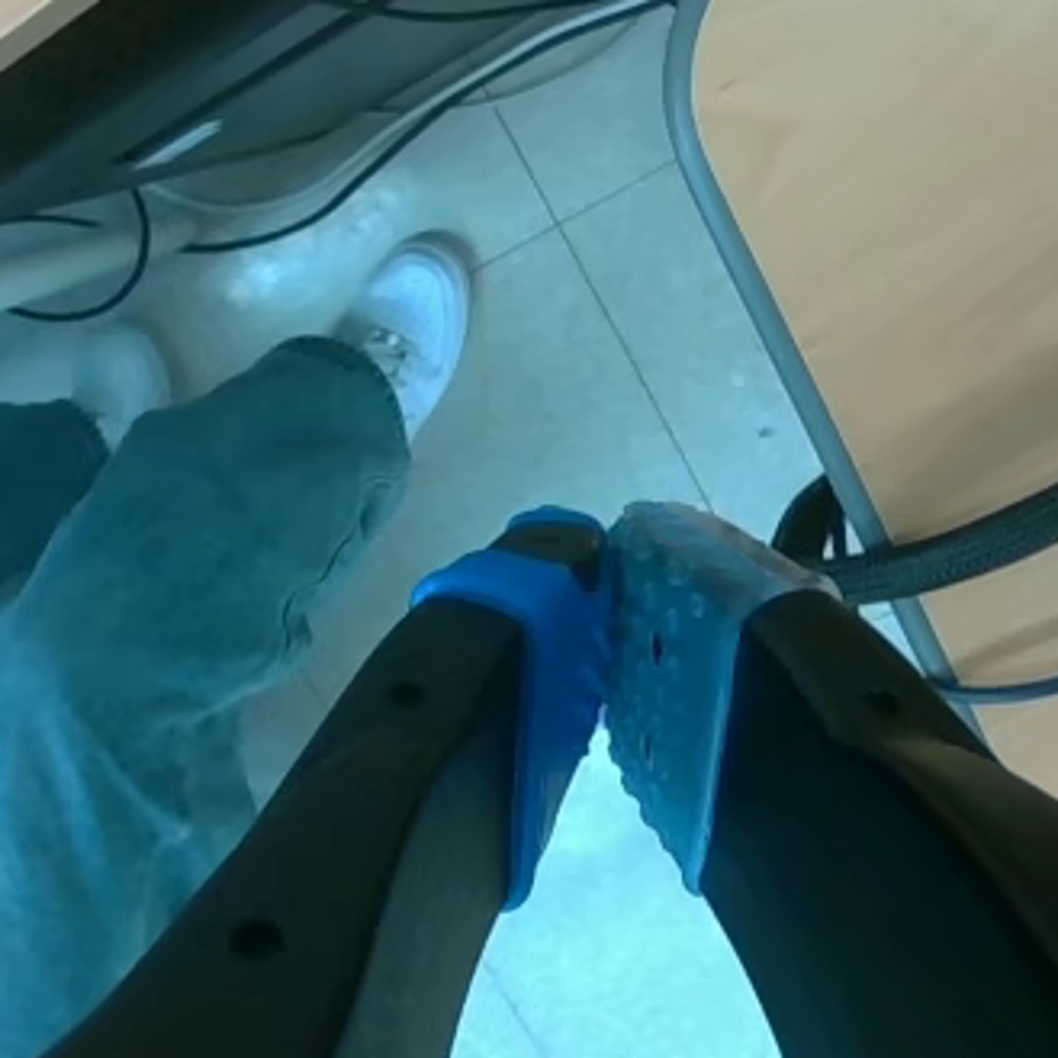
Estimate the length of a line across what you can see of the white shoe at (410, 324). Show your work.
Actual span ~ 10.2 cm
Edges: (361, 292), (457, 356)
Apparent span = sqrt((457 - 361)**2 + (356 - 292)**2) = 115 px
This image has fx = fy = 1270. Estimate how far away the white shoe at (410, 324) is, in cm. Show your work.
Depth = focal length * actual span / apparent span = 1270 * 10.2 / 115 = 112.6 cm
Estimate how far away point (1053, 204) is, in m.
0.340
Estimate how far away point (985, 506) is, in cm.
36.9
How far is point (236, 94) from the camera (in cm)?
65.0
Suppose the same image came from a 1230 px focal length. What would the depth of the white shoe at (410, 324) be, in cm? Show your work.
Depth = focal length * actual span / apparent span = 1230 * 10.2 / 115 = 109.1 cm
